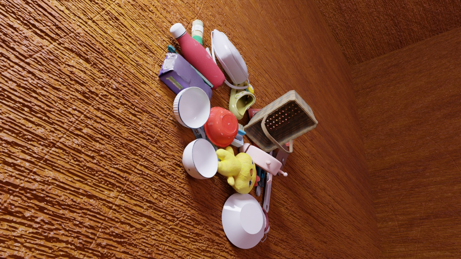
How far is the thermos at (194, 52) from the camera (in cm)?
106.0
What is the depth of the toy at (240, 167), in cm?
104.2
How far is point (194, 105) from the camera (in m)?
0.914
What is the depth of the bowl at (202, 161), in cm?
92.6
